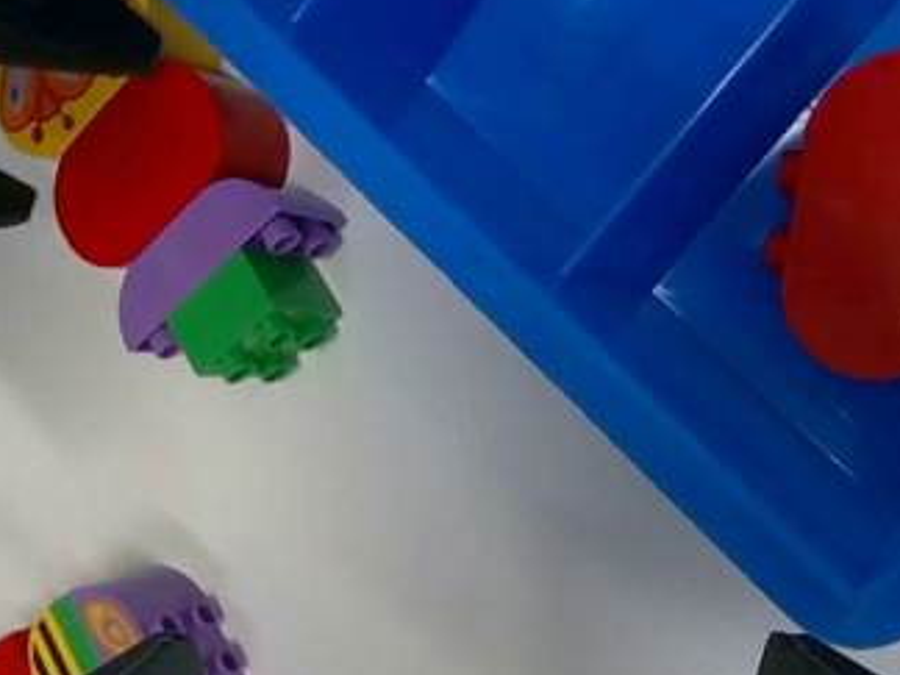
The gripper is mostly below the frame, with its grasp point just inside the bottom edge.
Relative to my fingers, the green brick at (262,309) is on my left.
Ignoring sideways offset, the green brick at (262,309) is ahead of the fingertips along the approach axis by 14 cm.
